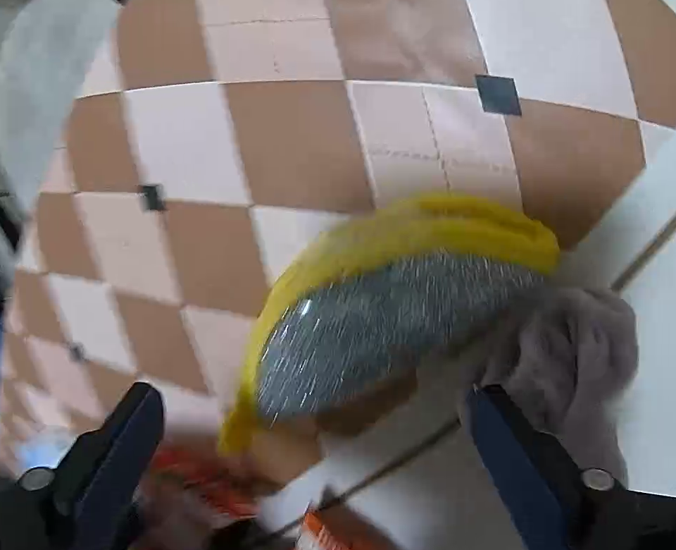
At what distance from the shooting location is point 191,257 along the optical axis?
0.128m

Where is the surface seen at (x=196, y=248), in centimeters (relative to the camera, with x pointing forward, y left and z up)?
(12.6, 4.3, 0.8)

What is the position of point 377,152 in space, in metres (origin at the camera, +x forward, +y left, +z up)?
(0.100, -0.009, 0.029)

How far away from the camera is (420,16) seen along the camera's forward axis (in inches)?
3.37

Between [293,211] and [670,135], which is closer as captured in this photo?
[670,135]

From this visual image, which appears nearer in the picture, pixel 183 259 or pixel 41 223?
pixel 183 259

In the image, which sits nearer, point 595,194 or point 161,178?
point 595,194

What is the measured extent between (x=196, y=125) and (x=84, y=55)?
554 mm

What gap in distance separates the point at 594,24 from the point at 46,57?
2.417ft

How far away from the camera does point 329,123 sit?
10.1 centimetres

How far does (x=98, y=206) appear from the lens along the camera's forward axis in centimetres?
13.6

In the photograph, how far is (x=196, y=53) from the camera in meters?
0.106

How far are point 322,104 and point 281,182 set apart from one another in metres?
0.023

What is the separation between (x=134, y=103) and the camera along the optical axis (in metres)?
0.118

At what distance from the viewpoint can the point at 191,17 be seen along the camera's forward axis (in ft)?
0.338

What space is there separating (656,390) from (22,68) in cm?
85.6

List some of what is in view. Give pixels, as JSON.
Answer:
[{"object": "yellow sponge", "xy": [390, 314]}]

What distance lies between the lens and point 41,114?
0.541 m
